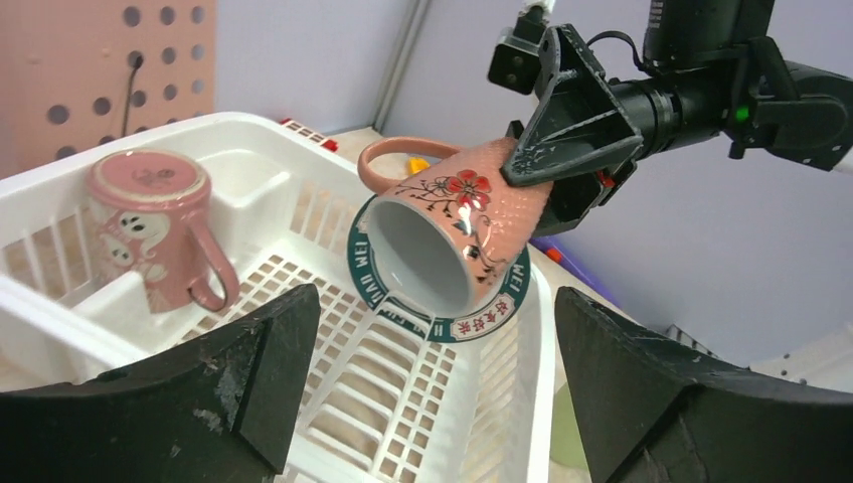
Operator: If you had to nudge the pink mug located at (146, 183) out of the gripper's reach, which direction, right or left, in the camera frame would you nudge it?
Robot: left
Operator: Could a small leftward step, from the camera's view, help line the gripper up with the pink mug?
Robot: yes
